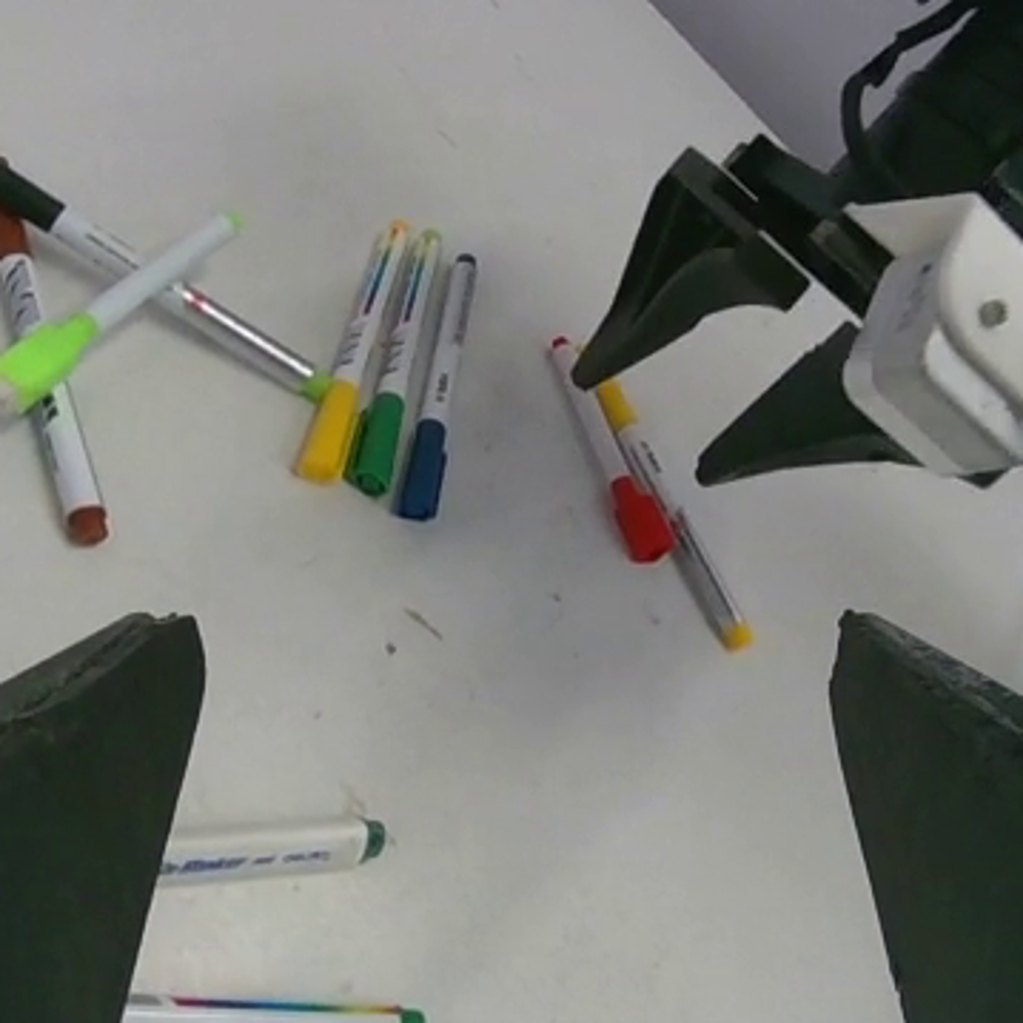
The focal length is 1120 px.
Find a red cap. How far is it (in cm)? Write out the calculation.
Pixel: (642, 522)
Endpoints: (622, 477), (659, 560)
Apparent size = √((659 - 622)² + (560 - 477)²) = 91 px
Physical size ≈ 3.5 cm
Distance from the camera = focal length · physical size / apparent size = 1120 · 3.5 / 91 = 43.1 cm
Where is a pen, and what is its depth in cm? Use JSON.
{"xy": [708, 582], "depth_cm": 43.1}
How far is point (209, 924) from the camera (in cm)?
27.0
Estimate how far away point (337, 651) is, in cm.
33.3
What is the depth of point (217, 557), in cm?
32.9
